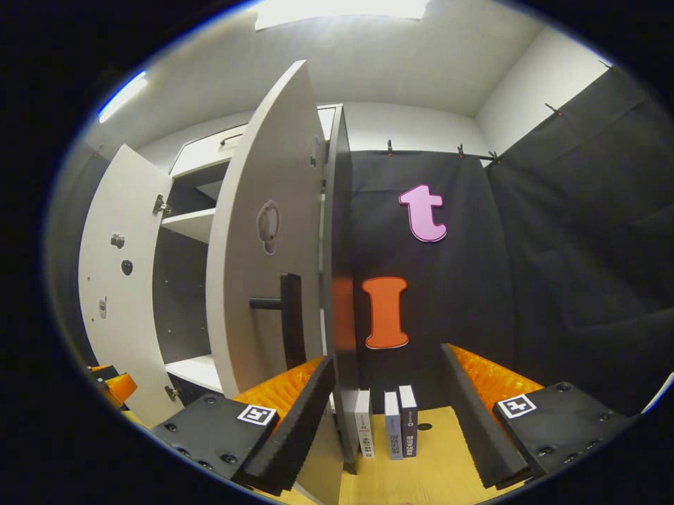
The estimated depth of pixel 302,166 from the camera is 287mm.
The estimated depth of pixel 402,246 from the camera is 798mm.
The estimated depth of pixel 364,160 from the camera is 933mm.
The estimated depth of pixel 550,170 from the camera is 512mm.
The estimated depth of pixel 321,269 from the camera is 359mm.
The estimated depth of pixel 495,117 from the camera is 1139mm.
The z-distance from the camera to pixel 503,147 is 1120mm.
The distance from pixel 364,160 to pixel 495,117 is 1347mm.
